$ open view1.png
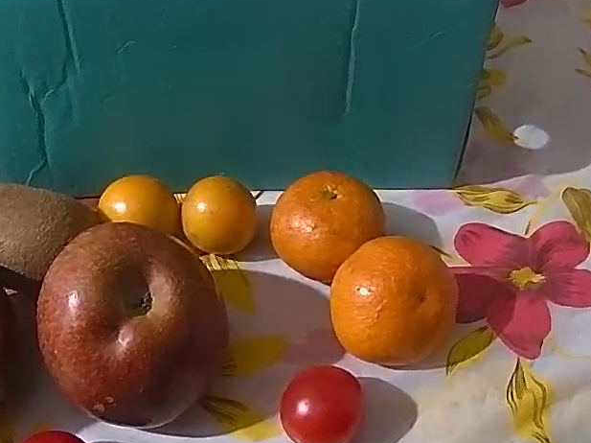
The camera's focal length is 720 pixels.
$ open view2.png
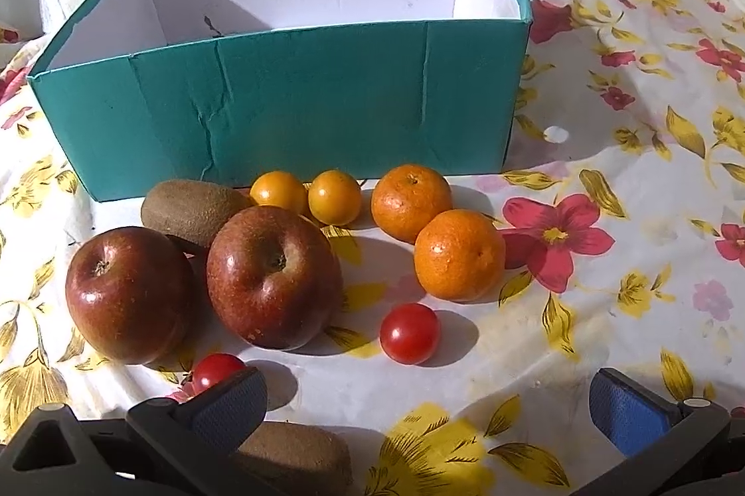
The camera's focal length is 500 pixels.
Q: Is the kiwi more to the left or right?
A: Left.
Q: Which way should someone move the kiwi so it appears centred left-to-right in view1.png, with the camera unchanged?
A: Right.
